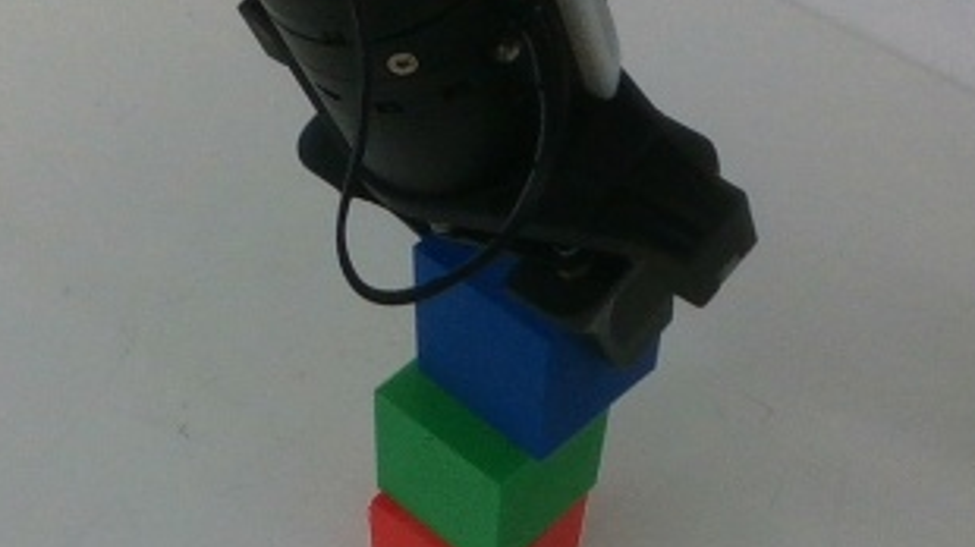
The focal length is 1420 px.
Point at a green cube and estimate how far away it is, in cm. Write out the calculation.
Pixel: (485, 495)
Edges: (377, 450), (575, 503)
Apparent size = √((575 - 377)² + (503 - 450)²) = 205 px
Physical size ≈ 6.2 cm
Depth = focal length × physical size / apparent size = 1420 × 6.2 / 205 = 42.9 cm
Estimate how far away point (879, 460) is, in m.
0.53
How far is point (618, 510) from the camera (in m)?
0.51
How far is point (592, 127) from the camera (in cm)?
30.3
